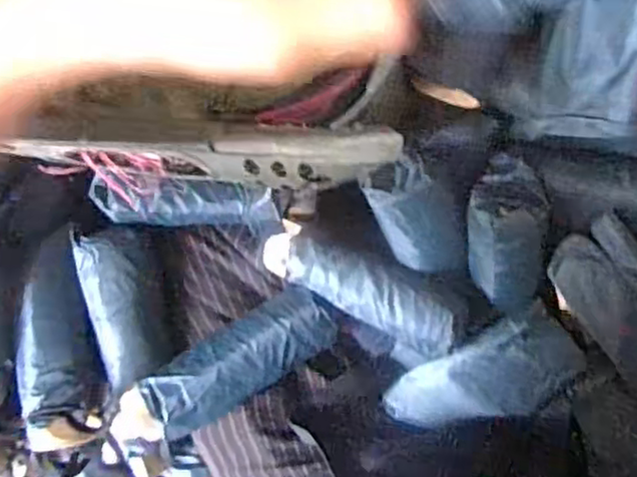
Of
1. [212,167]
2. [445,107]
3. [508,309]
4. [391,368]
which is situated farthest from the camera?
[391,368]

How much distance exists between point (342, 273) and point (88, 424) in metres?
0.24

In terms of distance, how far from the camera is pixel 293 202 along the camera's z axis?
0.58 m

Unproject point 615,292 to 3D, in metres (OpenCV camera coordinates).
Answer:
(0.222, 0.040, 0.495)

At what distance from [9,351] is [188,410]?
162 mm

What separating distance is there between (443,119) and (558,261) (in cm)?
14.6

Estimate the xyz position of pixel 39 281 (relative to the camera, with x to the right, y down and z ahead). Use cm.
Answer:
(-22.7, 3.4, 57.9)

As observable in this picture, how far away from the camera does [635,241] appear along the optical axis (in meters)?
0.48

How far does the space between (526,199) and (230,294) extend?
26.6 cm

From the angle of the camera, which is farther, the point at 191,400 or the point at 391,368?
the point at 391,368

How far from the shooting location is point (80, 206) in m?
0.57

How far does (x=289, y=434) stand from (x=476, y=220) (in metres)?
0.23

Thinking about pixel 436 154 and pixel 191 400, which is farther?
pixel 191 400

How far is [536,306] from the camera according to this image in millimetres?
523

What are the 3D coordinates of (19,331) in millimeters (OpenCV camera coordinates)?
(-242, 74, 578)

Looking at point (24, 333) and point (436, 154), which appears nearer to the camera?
point (436, 154)

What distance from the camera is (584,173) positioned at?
0.48 m

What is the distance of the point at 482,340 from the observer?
539mm

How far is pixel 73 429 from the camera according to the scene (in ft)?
1.87

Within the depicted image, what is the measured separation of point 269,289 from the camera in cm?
60.7

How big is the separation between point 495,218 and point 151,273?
289mm

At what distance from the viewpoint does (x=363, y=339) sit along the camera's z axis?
620 mm

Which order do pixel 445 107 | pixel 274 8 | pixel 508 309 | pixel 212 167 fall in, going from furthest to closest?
pixel 508 309, pixel 445 107, pixel 212 167, pixel 274 8
